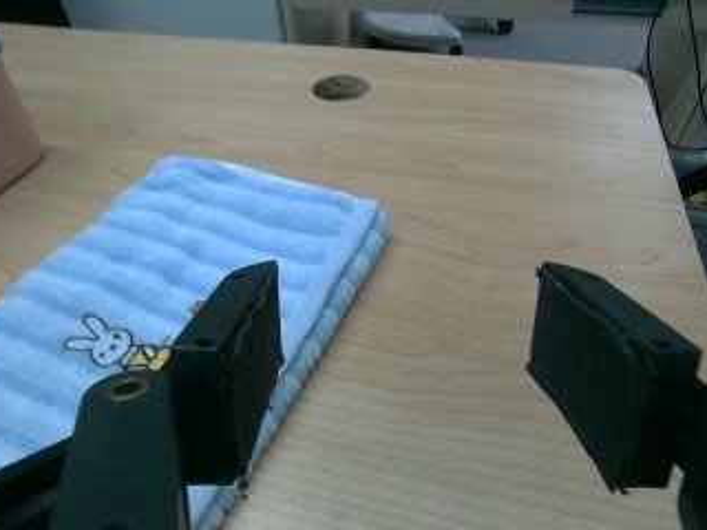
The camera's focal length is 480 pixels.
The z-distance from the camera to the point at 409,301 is 238 millimetres.
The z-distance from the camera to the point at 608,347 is 72 millimetres.
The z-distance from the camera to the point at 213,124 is 375 millimetres.
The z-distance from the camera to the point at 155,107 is 401 millimetres.
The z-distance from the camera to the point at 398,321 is 230 millimetres.
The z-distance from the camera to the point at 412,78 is 413 millimetres.
